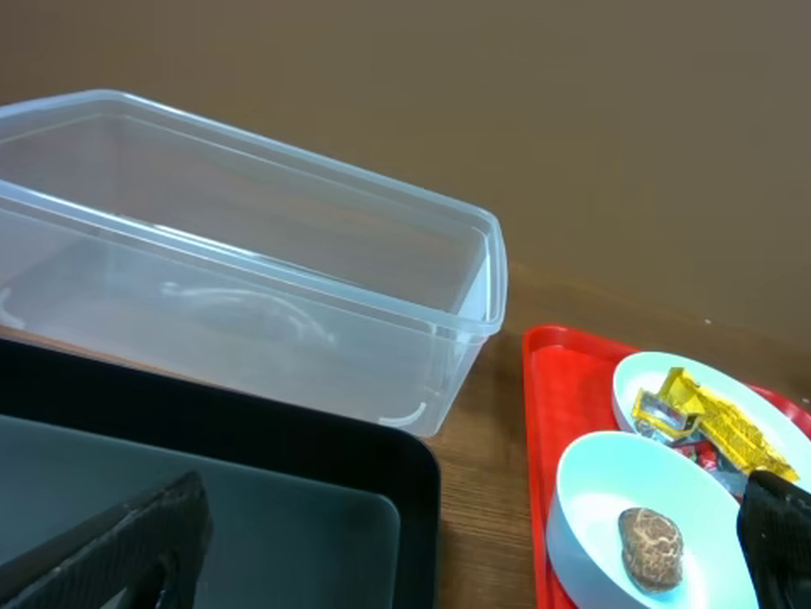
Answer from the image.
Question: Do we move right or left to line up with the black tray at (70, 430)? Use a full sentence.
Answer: To line up with the black tray, the gripper must shift left.

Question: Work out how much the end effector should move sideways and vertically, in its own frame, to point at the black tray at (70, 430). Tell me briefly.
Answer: Go 20.0 cm left and 10.0 cm down.

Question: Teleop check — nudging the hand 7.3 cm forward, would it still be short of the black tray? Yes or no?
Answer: Yes

